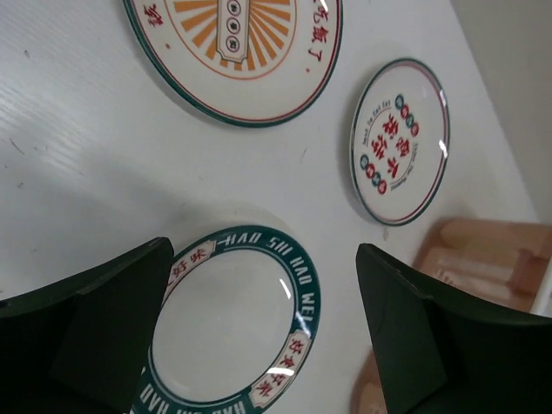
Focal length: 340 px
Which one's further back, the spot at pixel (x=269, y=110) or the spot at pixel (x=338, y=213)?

The spot at pixel (x=338, y=213).

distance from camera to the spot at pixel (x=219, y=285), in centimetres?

Around 30.5 centimetres.

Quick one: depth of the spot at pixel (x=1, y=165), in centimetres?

Around 20.6 centimetres.

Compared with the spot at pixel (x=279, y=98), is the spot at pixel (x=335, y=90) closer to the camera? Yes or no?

No.

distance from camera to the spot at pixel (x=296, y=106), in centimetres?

Around 31.0 centimetres.

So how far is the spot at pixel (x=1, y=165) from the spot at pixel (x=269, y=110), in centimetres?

Around 19.6 centimetres.

